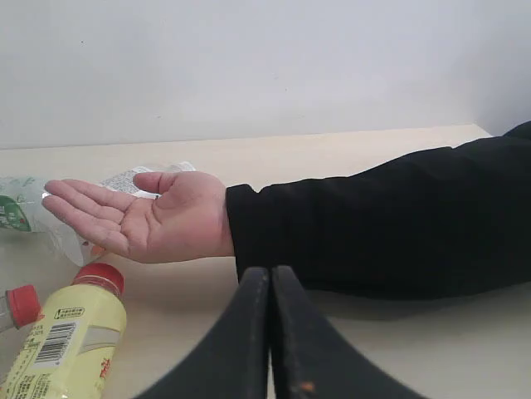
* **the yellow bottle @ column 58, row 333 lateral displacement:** left 13.6 cm
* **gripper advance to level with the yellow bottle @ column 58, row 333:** 12.2 cm
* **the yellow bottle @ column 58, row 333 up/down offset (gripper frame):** down 11.5 cm
